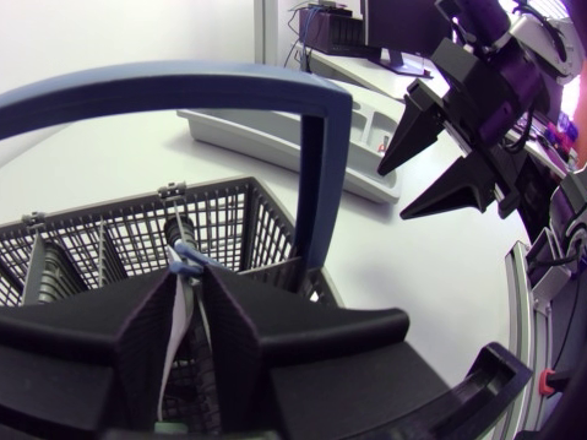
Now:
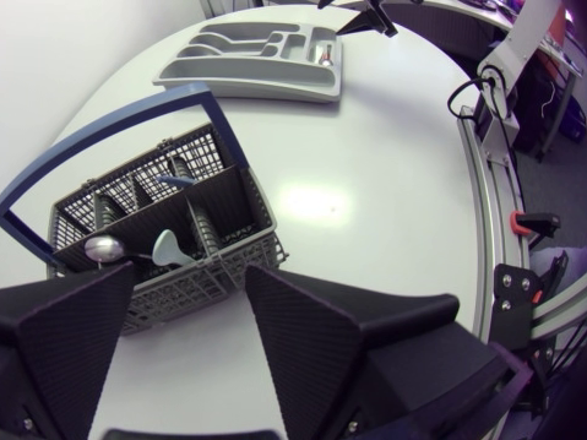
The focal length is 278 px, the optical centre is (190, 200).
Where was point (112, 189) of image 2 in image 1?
[67, 238]
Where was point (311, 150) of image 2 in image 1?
[354, 260]
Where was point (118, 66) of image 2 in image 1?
hidden
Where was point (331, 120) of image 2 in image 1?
[379, 226]
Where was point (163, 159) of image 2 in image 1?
[161, 215]
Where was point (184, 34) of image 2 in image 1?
hidden
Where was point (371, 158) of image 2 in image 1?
[420, 288]
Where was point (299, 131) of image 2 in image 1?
[343, 231]
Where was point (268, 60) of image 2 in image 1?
hidden
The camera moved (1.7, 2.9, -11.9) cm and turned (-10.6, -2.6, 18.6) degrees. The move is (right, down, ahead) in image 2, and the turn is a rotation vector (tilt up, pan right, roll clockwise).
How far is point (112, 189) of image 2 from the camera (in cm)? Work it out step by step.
Match in image 1: (67, 238)
Lens distortion: too large to triangulate
Estimated depth ≈ 31.7 cm
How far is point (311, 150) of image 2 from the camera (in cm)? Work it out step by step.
Match in image 1: (354, 260)
Lens distortion: too large to triangulate
Estimated depth ≈ 37.0 cm
